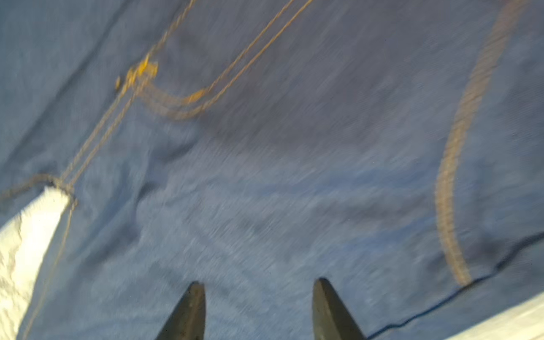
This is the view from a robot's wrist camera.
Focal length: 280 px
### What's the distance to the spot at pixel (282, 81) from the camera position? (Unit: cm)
Close to 14.9 cm.

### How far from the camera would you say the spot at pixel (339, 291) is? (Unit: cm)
Roughly 18.9 cm.

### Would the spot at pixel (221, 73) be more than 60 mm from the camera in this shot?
yes

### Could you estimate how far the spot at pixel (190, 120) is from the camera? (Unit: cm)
Depth: 16.9 cm.

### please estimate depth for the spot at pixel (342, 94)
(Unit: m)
About 0.145 m.

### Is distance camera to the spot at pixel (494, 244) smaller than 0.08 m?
no

